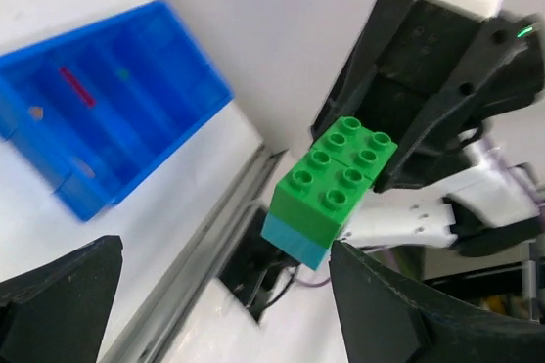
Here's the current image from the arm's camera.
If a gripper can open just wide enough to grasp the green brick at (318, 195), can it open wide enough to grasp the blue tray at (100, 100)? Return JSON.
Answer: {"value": "no"}
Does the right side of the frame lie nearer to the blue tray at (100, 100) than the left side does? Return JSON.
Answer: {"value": "no"}
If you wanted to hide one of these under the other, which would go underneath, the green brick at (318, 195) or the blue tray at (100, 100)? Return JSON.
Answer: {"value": "the green brick"}
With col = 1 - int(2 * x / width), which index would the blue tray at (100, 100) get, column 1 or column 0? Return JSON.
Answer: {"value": "column 1"}
